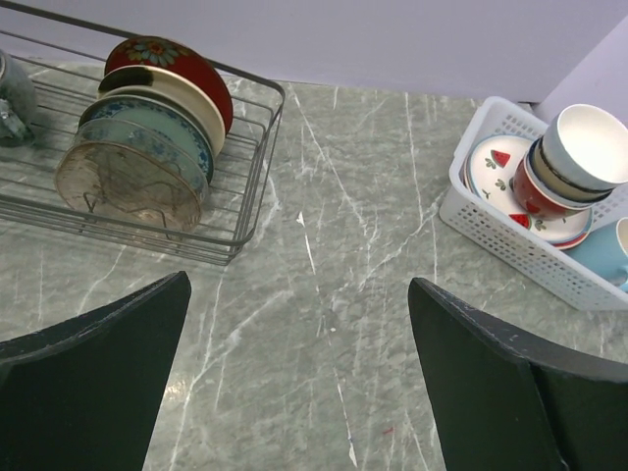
**how far away is the rack at pixel (238, 218) from the camera in this shot**
About 20.5 in from the camera.

**What's the z-distance of the spot at pixel (266, 258) from the camera?**
Roughly 19.9 in.

**Need depth of the spot at pixel (416, 32) from the camera.**
Roughly 25.6 in from the viewpoint.

**Tell me how far into the scene the spot at pixel (413, 54) sits, measured from the camera.**
27.2 in, roughly.

**how far away is the spot at pixel (230, 158) from the camera in this shot**
That's 22.3 in.

**is the spot at pixel (467, 36) nearer to camera compared to the spot at pixel (244, 207)**
No

